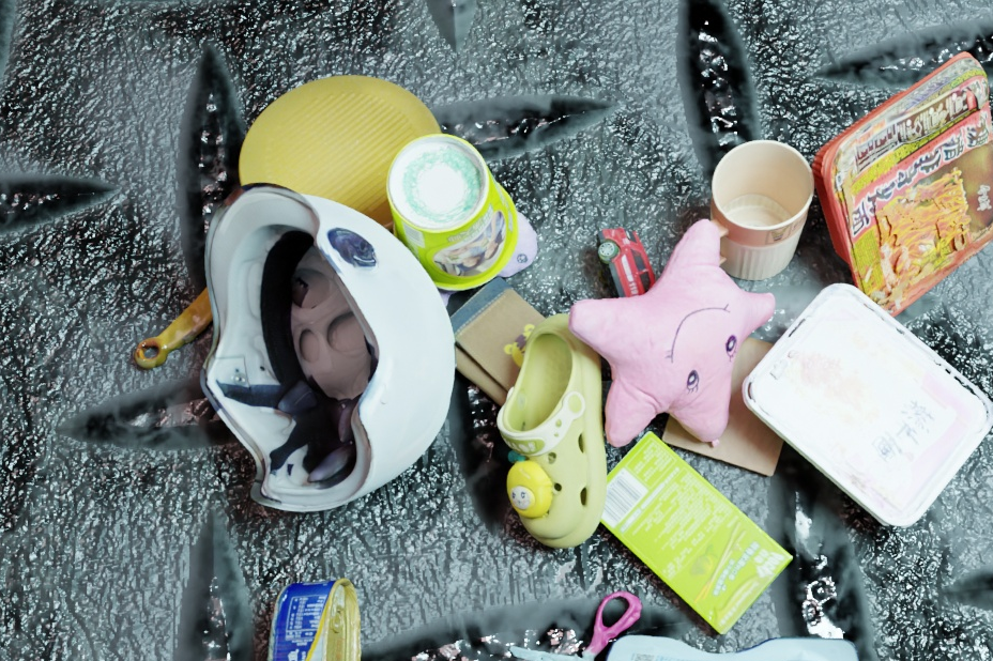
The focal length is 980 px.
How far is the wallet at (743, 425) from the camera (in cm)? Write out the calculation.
Opposite edges: (755, 338), (716, 460)
Actual size across the line of sight: about 11.0 cm
Size in the image = sqrt((755 - 716)^2 + (460 - 338)^2) = 128 px
Distance from the camera = focal length * actual size / size in the image = 980 * 11.0 / 128 = 84.2 cm
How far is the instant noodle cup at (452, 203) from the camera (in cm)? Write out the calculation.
Opposite edges: (404, 146), (496, 276)
Actual size across the line of sight: about 13.2 cm
Size in the image = sqrt((496 - 404)^2 + (276 - 146)^2) = 159 px
Distance from the camera = focal length * actual size / size in the image = 980 * 13.2 / 159 = 81.4 cm
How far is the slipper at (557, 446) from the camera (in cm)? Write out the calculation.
Opposite edges: (545, 318), (557, 548)
Actual size across the line of sight: about 18.5 cm
Size in the image = sqrt((557 - 545)^2 + (548 - 318)^2) = 230 px
Distance from the camera = focal length * actual size / size in the image = 980 * 18.5 / 230 = 78.8 cm
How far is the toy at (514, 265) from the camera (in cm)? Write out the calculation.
Opposite edges: (446, 304), (530, 223)
Actual size across the line of sight: about 10.6 cm
Size in the image = sqrt((530 - 446)^2 + (304 - 223)^2) = 117 px
Distance from the camera = focal length * actual size / size in the image = 980 * 10.6 / 117 = 88.8 cm
